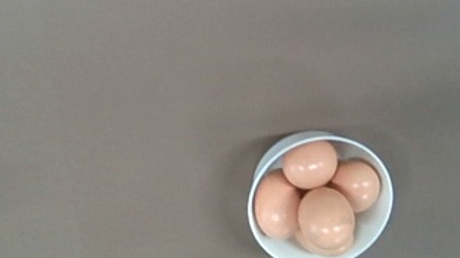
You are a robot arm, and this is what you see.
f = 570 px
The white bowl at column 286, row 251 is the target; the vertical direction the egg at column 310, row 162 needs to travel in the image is down.
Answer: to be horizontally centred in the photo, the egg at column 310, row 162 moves left.
